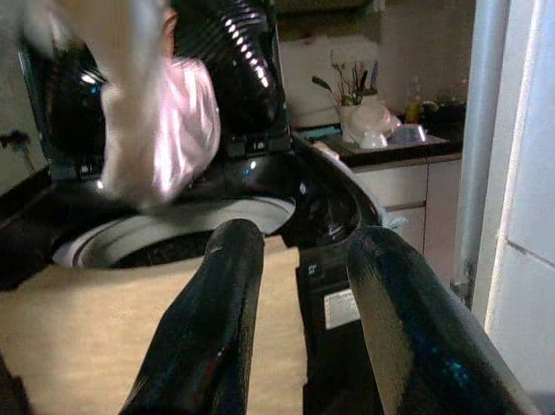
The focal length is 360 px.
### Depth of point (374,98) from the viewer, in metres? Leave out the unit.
1.168

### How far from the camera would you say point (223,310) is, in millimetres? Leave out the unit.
64

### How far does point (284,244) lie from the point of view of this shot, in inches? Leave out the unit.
17.4

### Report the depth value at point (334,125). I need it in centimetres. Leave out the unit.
123.9

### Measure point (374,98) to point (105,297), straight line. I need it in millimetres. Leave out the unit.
1036

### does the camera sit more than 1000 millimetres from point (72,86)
No.

